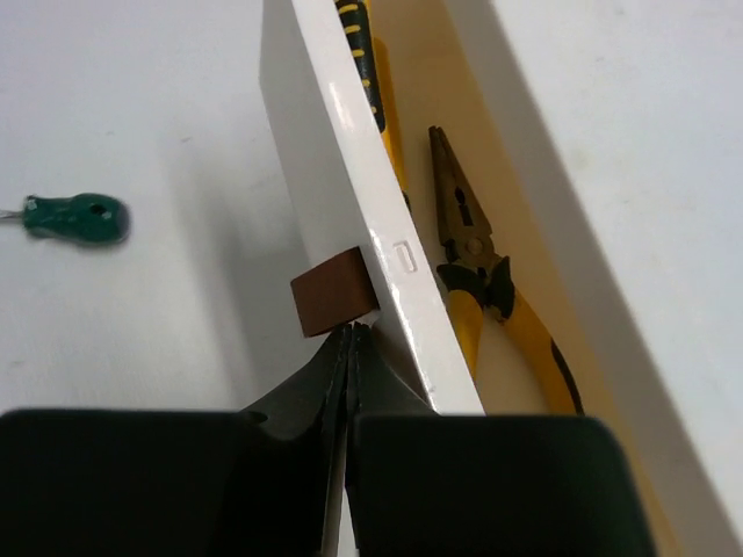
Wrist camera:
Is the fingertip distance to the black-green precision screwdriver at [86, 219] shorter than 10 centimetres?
no
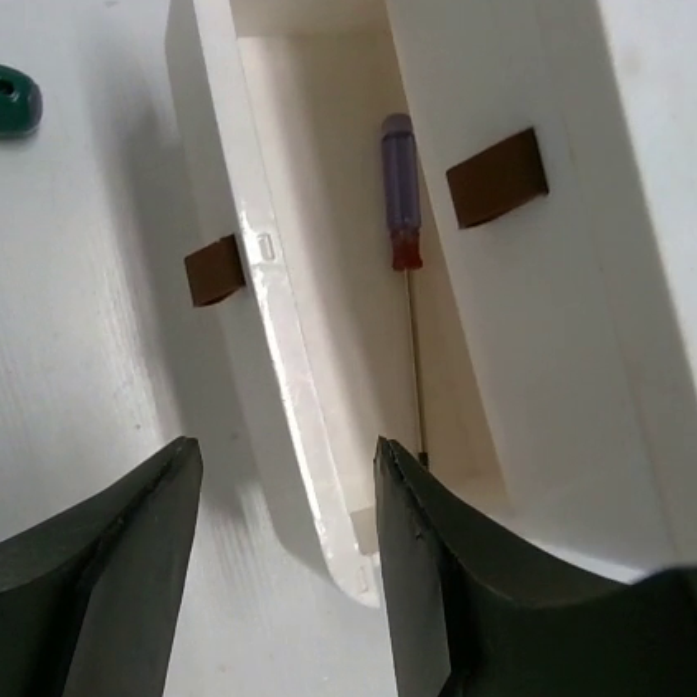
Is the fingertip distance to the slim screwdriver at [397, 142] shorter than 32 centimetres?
yes
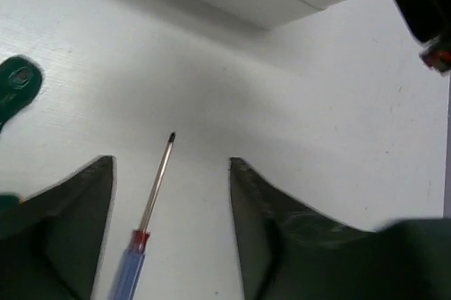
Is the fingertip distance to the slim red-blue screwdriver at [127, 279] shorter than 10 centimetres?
no
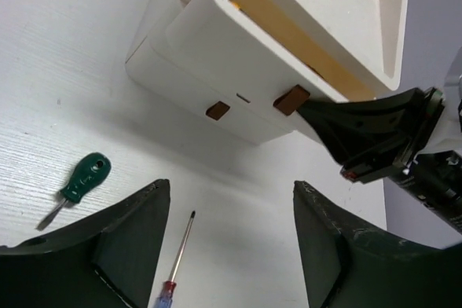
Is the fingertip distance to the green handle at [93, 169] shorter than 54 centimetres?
yes
